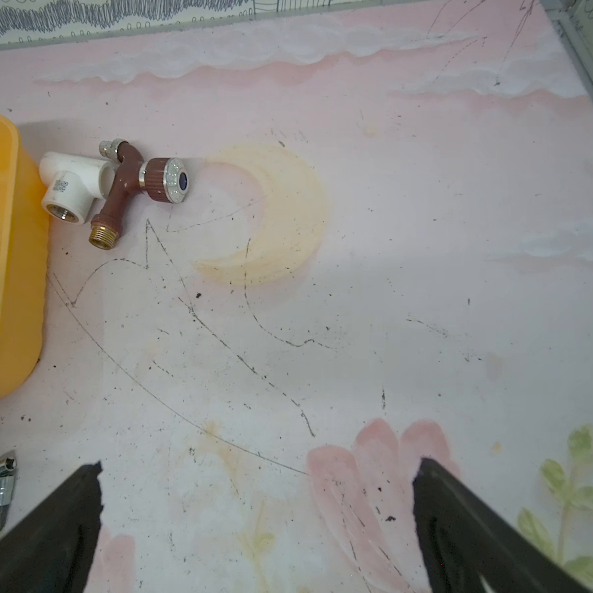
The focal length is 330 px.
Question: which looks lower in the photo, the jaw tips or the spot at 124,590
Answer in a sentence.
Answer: In the photo, the spot at 124,590 appears lower than the jaw tips.

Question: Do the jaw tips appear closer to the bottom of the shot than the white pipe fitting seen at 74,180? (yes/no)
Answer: Yes.

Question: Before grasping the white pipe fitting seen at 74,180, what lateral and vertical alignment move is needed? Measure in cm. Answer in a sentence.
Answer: Adjust 17 cm left and 3 cm up.

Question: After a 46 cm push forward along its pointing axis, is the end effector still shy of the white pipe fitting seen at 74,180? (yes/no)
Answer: no

